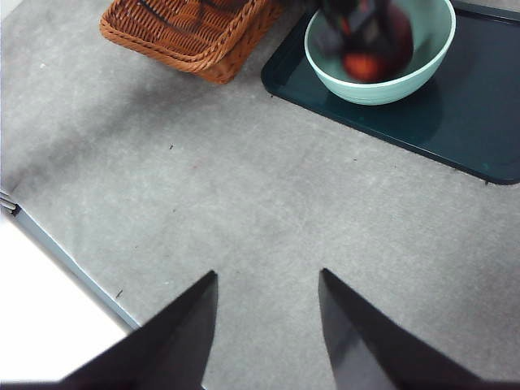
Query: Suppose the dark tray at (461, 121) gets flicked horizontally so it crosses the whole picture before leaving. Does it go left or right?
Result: left
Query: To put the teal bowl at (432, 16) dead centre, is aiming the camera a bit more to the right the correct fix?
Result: yes
